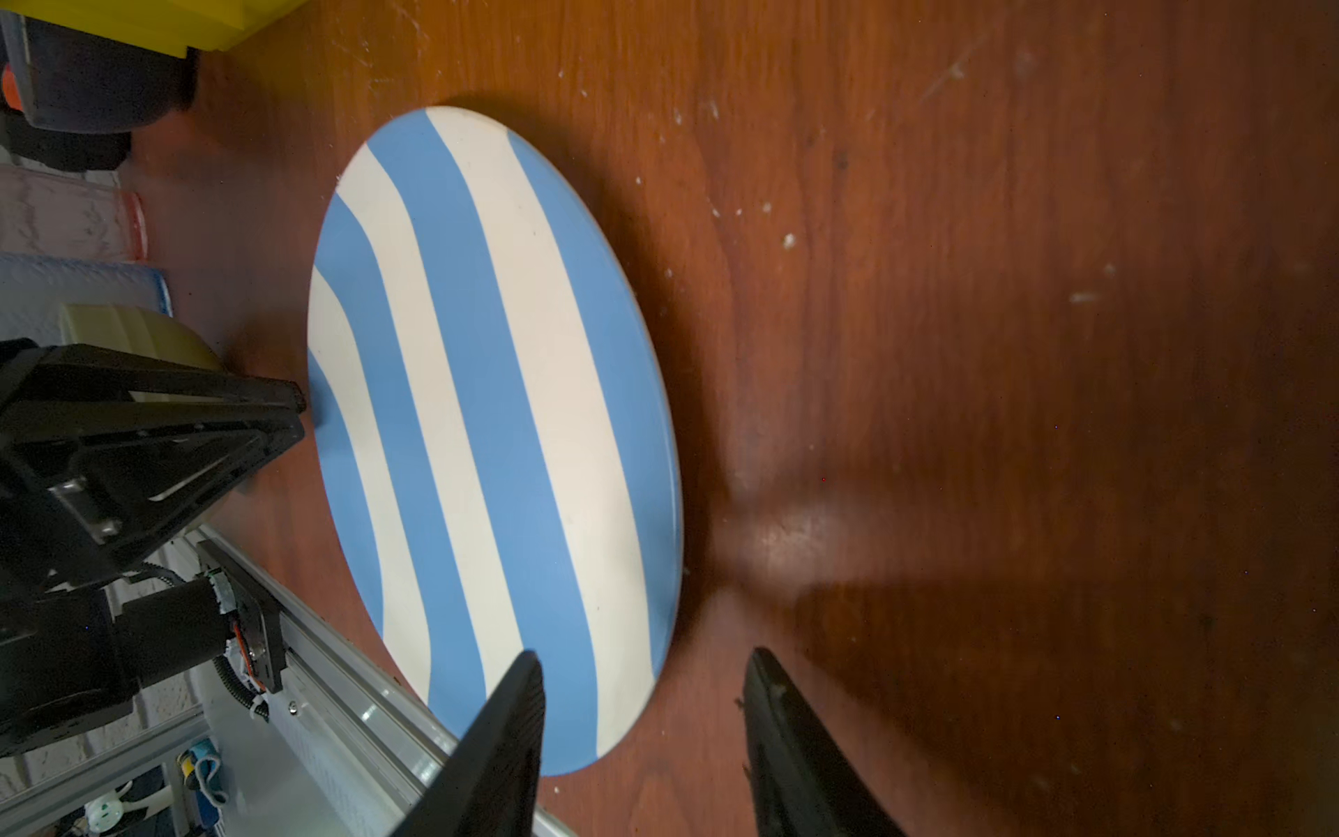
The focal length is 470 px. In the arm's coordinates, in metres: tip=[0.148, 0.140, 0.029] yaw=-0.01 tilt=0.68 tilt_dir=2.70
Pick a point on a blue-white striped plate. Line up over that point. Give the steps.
Blue-white striped plate: at (499, 463)
Where the gripper would land: (702, 607)
Offset right in the image ≈ -0.070 m
Offset up in the image ≈ 0.023 m
Image right, in the arm's axes = (cos(yaw), sin(yaw)) = (cos(-0.01), sin(-0.01)) = (1.000, -0.010)
Image up, in the arm's axes = (-sin(yaw), cos(yaw)) = (0.010, 1.000)
Move = offset right × image right + offset up × image up = -0.070 × (1.000, -0.010) + 0.023 × (0.010, 1.000) = (-0.070, 0.024) m
New position = tip + move = (0.148, 0.140) + (-0.070, 0.024) = (0.078, 0.164) m
Length of the move = √((-0.070)² + 0.024²) = 0.074 m
Already lined up (within 0.02 m)? 0.074 ≥ 0.02, so no
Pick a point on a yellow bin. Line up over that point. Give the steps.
Yellow bin: at (174, 33)
Where the gripper would land: (702, 607)
Offset right in the image ≈ -0.289 m
Offset up in the image ≈ 0.193 m
Image right, in the arm's axes = (cos(yaw), sin(yaw)) = (cos(-0.01), sin(-0.01)) = (1.000, -0.010)
Image up, in the arm's axes = (-sin(yaw), cos(yaw)) = (0.010, 1.000)
Move = offset right × image right + offset up × image up = -0.289 × (1.000, -0.010) + 0.193 × (0.010, 1.000) = (-0.287, 0.196) m
New position = tip + move = (0.148, 0.140) + (-0.287, 0.196) = (-0.139, 0.336) m
Length of the move = √((-0.287)² + 0.196²) = 0.348 m
Already lined up (within 0.02 m)? 0.348 ≥ 0.02, so no
